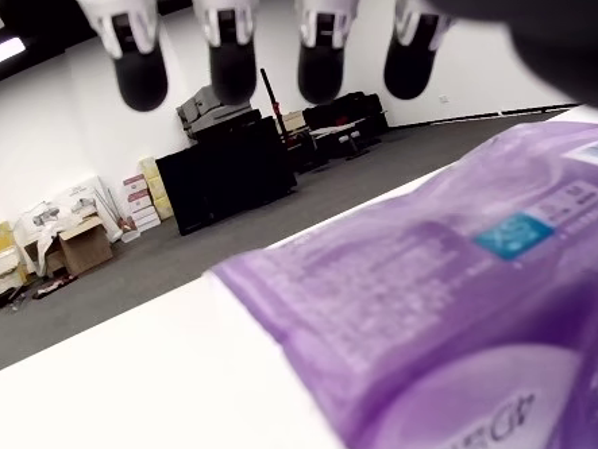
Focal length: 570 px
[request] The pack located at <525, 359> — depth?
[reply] Roughly 6.4 centimetres from the viewpoint.
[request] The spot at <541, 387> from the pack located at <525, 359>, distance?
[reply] My estimate is 0.5 centimetres.
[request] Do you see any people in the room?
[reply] No, nobody is visible.
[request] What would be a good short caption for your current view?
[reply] Purple package on a white surface
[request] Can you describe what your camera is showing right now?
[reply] A purple plastic package lies on a white surface beneath black-tipped gripper fingers, with cardboard boxes and dark equipment along the white wall of a grey-floored room behind.
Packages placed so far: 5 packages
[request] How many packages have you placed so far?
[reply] I have placed 5 packages so far.
